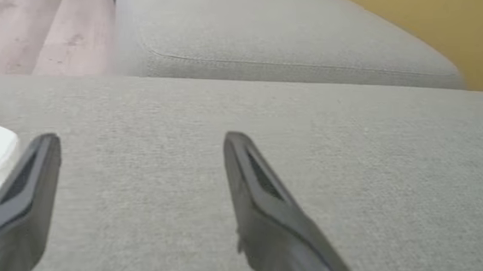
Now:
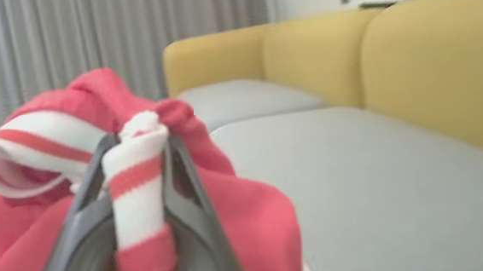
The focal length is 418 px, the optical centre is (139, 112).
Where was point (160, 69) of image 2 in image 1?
out of view
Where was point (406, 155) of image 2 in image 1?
out of view
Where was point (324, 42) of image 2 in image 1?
out of view
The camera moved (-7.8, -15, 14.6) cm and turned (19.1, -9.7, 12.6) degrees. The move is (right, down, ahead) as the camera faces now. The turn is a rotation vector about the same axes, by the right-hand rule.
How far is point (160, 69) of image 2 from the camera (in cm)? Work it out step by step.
Match in image 1: out of view, so can't triangulate
Depth by eye ≈ 360.6 cm
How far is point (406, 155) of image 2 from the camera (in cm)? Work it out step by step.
Match in image 1: out of view, so can't triangulate
Depth by eye ≈ 85.4 cm
